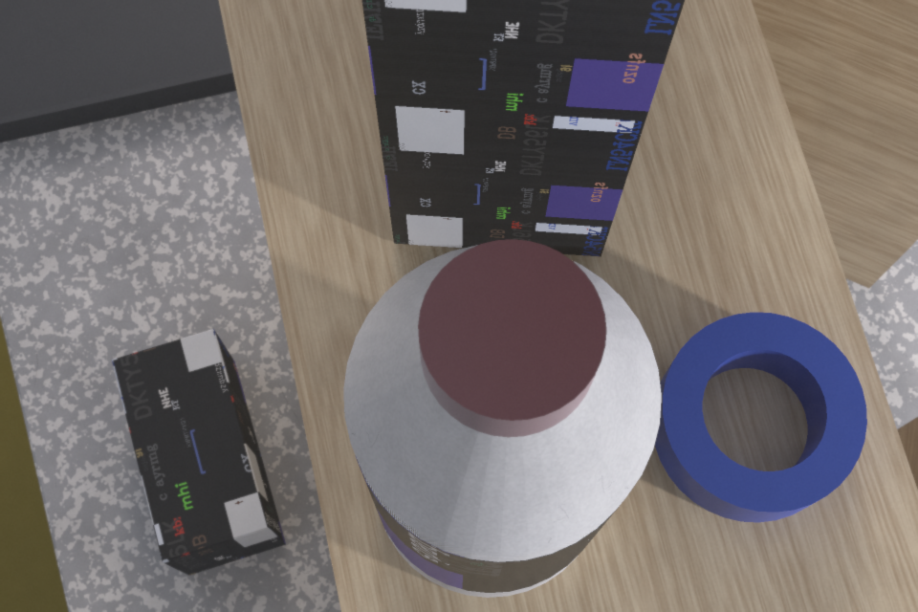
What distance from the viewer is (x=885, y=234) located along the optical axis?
738mm

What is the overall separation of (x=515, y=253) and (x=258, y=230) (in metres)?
0.63

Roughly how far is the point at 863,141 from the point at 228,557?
41.9 cm

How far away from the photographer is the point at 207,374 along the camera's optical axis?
2.359 ft

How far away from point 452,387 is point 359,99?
0.19 meters

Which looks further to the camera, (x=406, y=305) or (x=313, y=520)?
(x=313, y=520)

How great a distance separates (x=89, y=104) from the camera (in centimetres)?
82.4

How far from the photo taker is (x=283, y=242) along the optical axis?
362 millimetres

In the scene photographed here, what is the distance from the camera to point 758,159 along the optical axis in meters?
0.37

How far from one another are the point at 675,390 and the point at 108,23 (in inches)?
25.43

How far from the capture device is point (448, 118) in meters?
0.28

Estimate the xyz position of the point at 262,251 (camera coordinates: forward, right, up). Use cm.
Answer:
(82.1, -12.6, 3.5)

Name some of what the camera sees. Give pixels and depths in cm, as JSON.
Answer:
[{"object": "bottle", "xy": [499, 413], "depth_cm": 19.9}]

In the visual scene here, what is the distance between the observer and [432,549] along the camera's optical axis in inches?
10.14

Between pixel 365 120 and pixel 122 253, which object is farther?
pixel 122 253

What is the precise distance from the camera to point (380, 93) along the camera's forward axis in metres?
0.27

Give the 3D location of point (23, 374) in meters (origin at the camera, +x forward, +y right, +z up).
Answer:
(0.796, -0.271, -0.042)

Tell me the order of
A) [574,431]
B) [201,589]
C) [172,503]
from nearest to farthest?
[574,431], [172,503], [201,589]
